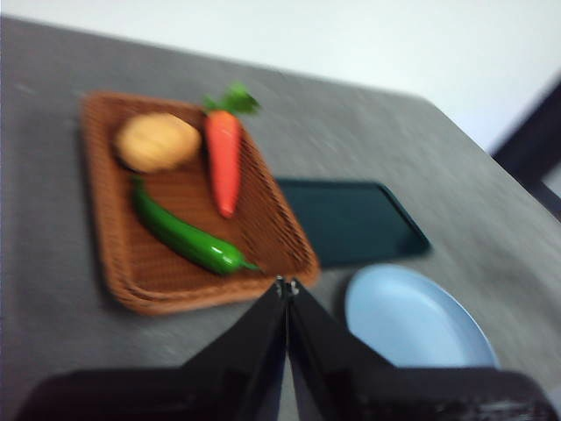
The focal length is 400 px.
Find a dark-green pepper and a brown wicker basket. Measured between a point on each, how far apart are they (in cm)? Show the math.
Dark-green pepper: at (185, 237), depth ≈ 38.4 cm
Brown wicker basket: at (110, 254), depth ≈ 31.0 cm
Offset across the image ≈ 4.0 cm
Depth offset = 38.4 − 31.0 = 7.4 cm
Total distance = √(offset across the image² + depth offset²) = √(4.0² + 7.4²) = 8.4 cm
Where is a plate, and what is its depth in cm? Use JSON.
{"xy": [412, 319], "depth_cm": 49.4}
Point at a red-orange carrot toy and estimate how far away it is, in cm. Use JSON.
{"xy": [223, 160], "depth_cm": 47.6}
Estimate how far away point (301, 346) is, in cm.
9.7
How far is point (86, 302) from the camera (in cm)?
34.1
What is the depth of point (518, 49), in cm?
116.8
